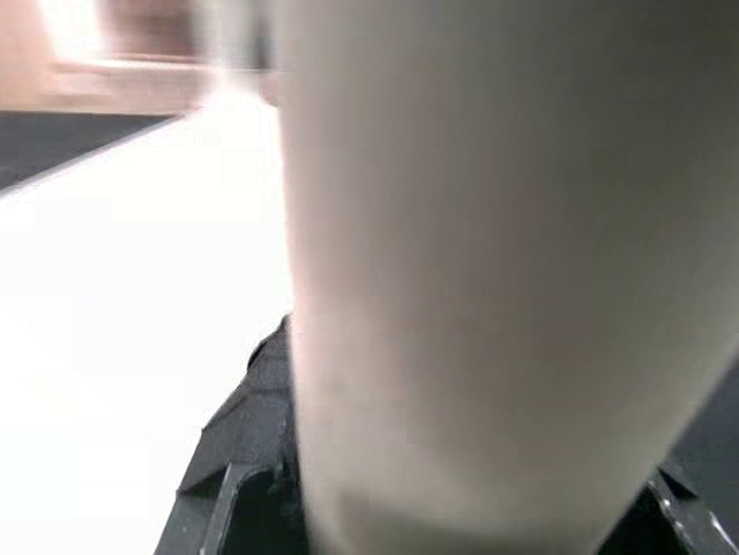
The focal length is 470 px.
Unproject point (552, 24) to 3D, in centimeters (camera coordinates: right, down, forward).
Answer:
(1.3, -1.8, 3.3)

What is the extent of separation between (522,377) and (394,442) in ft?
0.054

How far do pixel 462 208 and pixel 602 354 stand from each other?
0.067 feet

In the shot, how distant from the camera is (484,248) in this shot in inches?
1.58

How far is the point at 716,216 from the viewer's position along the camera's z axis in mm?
40

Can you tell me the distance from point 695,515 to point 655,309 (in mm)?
36

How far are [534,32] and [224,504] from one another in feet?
0.190

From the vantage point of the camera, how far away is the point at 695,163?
3.7 centimetres

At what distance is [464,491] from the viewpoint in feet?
0.179

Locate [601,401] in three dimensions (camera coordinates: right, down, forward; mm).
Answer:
(24, 13, 48)

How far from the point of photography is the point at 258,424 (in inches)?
2.46

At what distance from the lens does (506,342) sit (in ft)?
0.143

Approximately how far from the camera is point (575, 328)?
43 mm

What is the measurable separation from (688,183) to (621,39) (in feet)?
0.044

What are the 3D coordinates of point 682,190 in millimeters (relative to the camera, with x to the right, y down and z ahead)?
(26, -7, 38)

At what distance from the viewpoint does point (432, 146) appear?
1.50 inches

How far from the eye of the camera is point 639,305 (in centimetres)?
4.3
